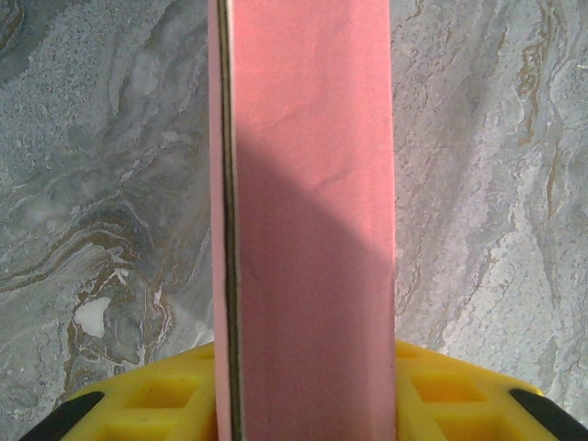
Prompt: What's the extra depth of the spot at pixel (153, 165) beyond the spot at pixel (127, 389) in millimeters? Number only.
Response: 127

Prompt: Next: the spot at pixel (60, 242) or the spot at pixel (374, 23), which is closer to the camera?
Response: spot at pixel (374, 23)

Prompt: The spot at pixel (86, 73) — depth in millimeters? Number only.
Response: 194

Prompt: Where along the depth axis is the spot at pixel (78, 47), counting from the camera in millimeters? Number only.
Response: 195

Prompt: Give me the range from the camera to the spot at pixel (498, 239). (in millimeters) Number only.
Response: 186

